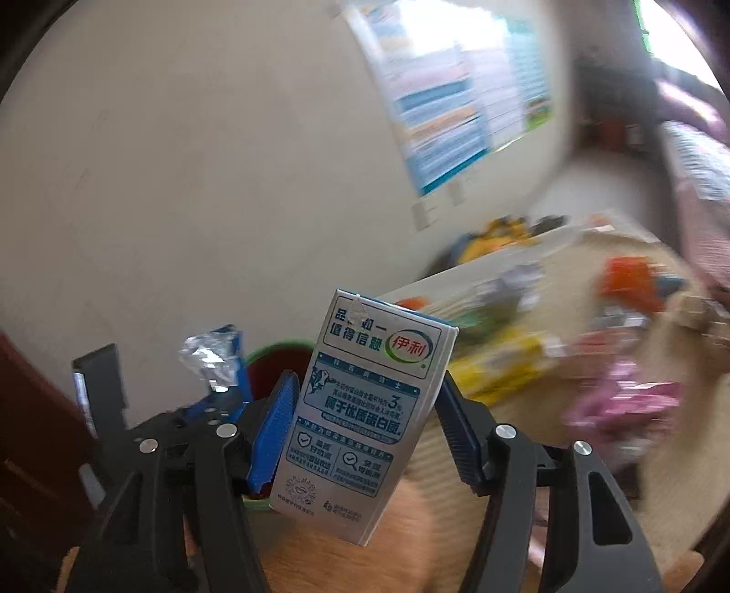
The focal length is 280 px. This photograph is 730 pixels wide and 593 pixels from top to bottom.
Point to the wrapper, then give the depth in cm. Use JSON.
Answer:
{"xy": [215, 356], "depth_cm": 24.0}

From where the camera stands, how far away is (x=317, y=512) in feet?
0.318

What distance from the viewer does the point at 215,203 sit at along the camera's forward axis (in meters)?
0.446

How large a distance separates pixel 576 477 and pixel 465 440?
0.122 feet

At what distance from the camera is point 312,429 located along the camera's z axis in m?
0.102

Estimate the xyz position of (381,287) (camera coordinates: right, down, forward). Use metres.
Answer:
(0.045, -0.057, 0.798)

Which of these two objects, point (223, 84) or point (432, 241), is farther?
point (432, 241)

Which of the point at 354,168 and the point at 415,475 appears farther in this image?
the point at 354,168

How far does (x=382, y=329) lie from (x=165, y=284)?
0.528 meters

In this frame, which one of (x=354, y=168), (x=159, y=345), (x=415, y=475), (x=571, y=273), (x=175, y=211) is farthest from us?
(x=354, y=168)

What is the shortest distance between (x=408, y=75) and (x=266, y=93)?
377 mm

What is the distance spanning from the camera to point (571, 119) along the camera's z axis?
117.9 cm

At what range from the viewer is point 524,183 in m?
1.052

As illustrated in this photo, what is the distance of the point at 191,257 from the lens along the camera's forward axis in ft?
1.518

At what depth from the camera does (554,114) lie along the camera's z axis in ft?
3.326

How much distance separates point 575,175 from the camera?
48.11 inches

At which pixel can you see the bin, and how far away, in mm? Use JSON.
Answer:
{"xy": [278, 356], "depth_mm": 426}

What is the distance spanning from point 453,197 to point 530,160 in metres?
0.631

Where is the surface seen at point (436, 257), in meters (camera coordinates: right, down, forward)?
(0.232, -0.162, 0.885)
